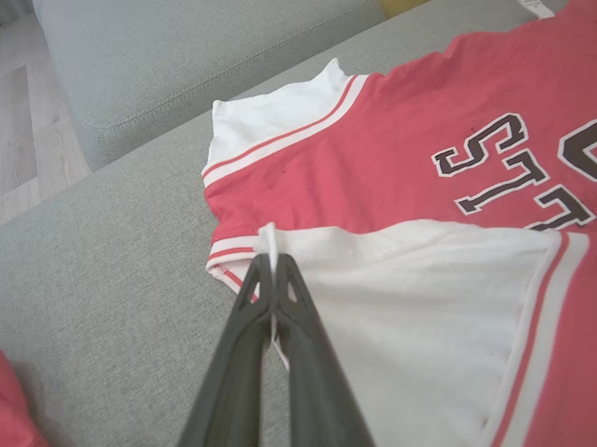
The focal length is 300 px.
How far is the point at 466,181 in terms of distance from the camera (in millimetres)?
200

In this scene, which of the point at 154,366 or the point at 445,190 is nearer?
the point at 154,366

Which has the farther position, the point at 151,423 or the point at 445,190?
the point at 445,190

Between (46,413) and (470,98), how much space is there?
350 millimetres

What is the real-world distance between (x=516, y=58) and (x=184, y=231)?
294mm

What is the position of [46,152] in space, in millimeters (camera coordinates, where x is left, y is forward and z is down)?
(889, 992, -255)

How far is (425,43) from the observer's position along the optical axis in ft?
1.039

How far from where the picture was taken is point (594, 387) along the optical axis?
0.124m

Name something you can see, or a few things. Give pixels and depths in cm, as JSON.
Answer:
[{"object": "sofa backrest", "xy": [185, 56], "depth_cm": 44.8}, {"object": "garment", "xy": [372, 161], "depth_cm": 21.8}]

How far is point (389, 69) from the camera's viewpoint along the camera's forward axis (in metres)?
0.294

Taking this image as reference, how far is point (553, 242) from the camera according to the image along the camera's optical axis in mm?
147

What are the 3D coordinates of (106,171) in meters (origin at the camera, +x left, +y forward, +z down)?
(0.185, 0.280, -0.051)

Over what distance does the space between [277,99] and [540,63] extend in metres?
0.214

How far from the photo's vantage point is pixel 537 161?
0.202 m

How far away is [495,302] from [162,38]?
564 mm

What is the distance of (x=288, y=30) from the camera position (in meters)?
0.479

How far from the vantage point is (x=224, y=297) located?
17.7cm

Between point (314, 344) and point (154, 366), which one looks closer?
point (314, 344)
